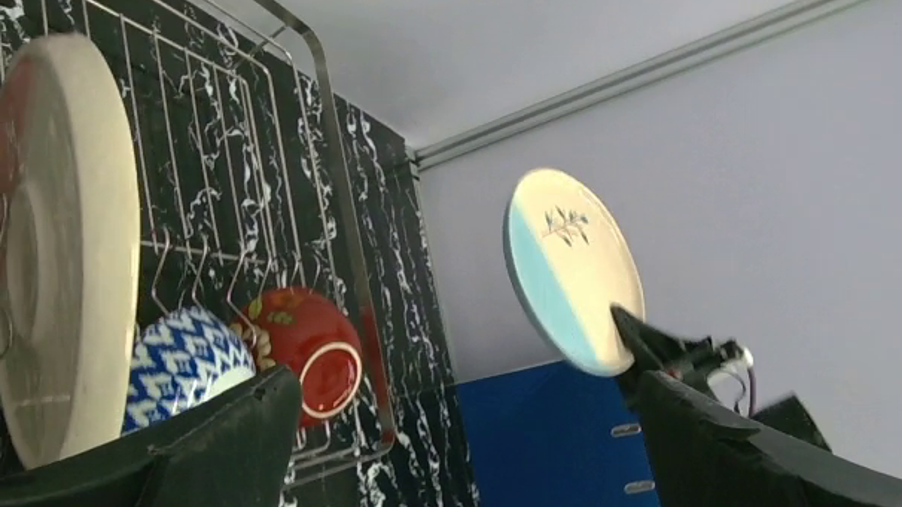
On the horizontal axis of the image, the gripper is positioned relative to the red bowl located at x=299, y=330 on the right.
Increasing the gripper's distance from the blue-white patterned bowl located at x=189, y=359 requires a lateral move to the right.
